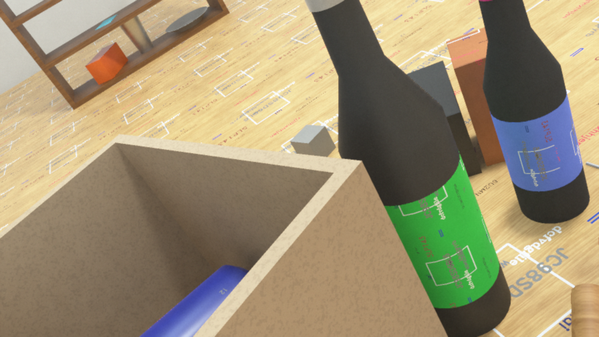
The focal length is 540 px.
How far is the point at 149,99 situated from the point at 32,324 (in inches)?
36.72

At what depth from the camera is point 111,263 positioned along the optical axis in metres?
0.502

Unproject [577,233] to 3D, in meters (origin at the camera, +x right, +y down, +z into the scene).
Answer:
(0.239, 0.056, 0.461)

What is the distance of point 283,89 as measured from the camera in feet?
3.274

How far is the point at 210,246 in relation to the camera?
529 millimetres

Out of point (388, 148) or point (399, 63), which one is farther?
point (399, 63)

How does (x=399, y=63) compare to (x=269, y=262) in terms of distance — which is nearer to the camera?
(x=269, y=262)

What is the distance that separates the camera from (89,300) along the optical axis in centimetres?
49.1

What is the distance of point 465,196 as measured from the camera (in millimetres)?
370

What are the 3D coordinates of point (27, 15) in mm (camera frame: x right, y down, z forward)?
(-739, -415, 1460)

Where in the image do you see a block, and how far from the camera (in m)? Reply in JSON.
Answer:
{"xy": [313, 141], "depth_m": 0.723}

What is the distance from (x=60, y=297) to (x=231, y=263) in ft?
0.507

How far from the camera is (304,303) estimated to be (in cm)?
26.9

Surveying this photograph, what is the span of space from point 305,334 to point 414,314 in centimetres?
9.5

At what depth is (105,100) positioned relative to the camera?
1.513 metres

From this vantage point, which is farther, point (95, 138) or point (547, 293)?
point (95, 138)

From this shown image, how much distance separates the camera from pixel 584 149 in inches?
21.09

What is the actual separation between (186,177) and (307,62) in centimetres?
65.8
